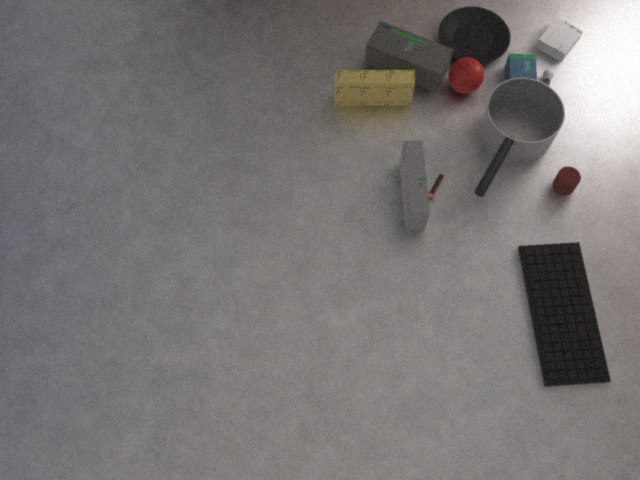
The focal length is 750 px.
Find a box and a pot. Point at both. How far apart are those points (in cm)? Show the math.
Box: pixel (559, 39), depth ≈ 179.3 cm
Pot: pixel (520, 120), depth ≈ 172.9 cm
Gap in the image plane ≈ 23.3 cm
Depth gap = 179.3 - 172.9 = 6.4 cm
Total distance = √(gap in the image plane² + depth gap²) = √(23.3² + 6.4²) = 24.2 cm
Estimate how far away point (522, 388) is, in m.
1.477
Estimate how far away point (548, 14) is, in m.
1.862
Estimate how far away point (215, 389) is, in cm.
147.6
